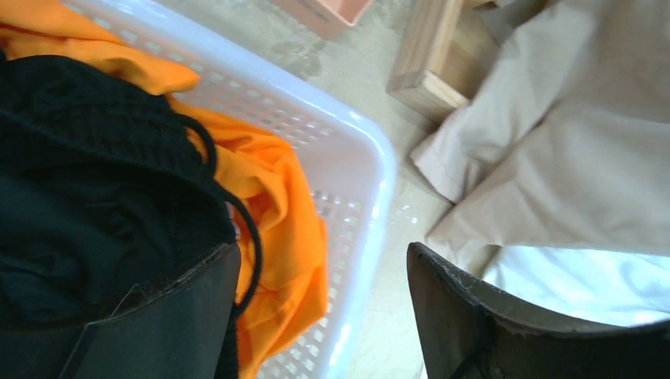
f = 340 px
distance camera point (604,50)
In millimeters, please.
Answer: Depth: 327 mm.
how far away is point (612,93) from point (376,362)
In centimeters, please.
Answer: Approximately 37.1 cm.
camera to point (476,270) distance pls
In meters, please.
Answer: Approximately 0.449 m.
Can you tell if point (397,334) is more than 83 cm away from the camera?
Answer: No
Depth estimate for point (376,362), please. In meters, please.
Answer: 0.392 m from the camera.
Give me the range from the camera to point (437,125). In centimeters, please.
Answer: Depth: 39.1 cm.
